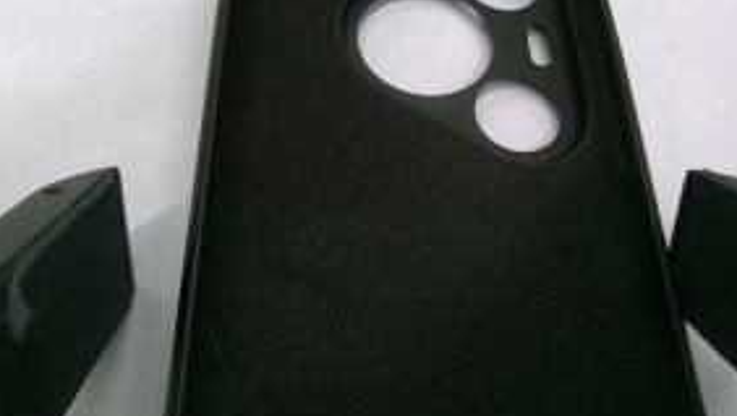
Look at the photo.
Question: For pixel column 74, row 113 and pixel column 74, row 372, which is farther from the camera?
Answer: Pixel column 74, row 113.

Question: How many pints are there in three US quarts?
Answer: six pints

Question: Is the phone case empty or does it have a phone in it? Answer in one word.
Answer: empty

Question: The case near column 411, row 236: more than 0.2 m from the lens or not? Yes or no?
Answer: No.

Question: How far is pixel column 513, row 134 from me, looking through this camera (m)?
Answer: 0.114 m.

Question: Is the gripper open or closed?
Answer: open

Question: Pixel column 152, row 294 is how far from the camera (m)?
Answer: 0.095 m.

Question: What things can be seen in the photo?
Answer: a black phone case, two dark gripper fingers, a white surface

